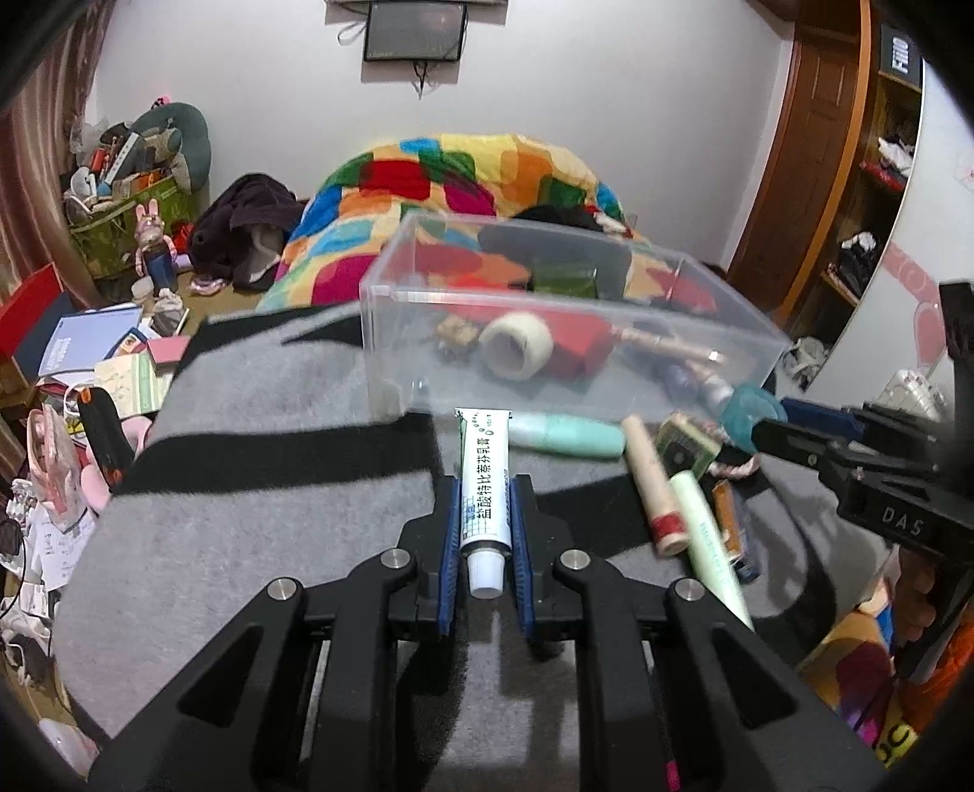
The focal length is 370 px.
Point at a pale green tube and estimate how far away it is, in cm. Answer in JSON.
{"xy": [710, 537], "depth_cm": 13.8}
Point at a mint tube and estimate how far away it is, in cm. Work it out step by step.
Pixel: (564, 436)
Edge pixels: (563, 456), (569, 415)
Span in pixels = sqrt((569 - 563)^2 + (456 - 415)^2) = 41 px
Physical span ≈ 2.1 cm
Depth = focal length * physical span / span in pixels = 370 * 2.1 / 41 = 19.0 cm
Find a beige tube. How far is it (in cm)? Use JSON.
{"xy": [655, 488], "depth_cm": 16.3}
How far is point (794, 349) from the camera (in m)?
1.18
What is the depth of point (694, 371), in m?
0.19
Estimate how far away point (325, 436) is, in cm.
17.9
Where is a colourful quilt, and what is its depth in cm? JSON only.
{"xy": [427, 171], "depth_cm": 73.1}
